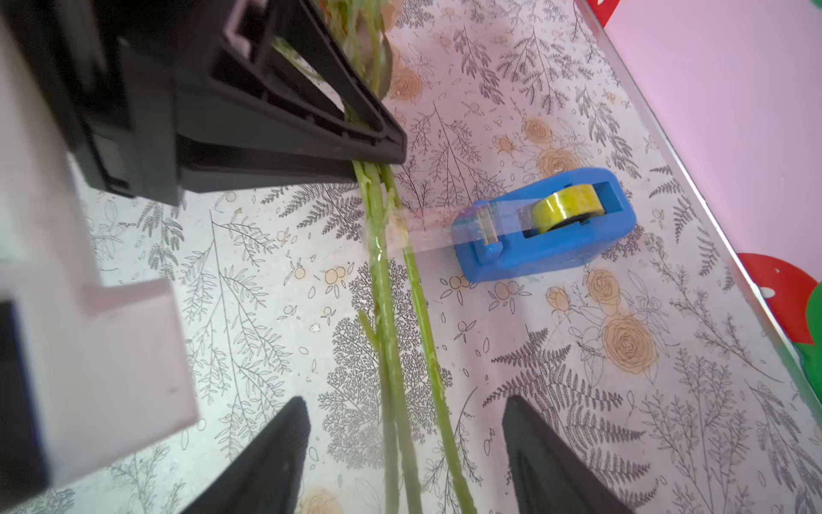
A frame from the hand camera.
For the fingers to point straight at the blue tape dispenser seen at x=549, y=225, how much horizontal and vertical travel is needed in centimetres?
The offset is 9.6 cm to the right and 1.5 cm up.
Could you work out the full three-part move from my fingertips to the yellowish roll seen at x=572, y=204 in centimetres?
10.7 cm to the right, 3.0 cm up and 11.9 cm forward to reach the yellowish roll seen at x=572, y=204.
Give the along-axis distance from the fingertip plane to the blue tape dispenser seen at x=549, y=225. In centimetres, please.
Estimated 12.1 cm.
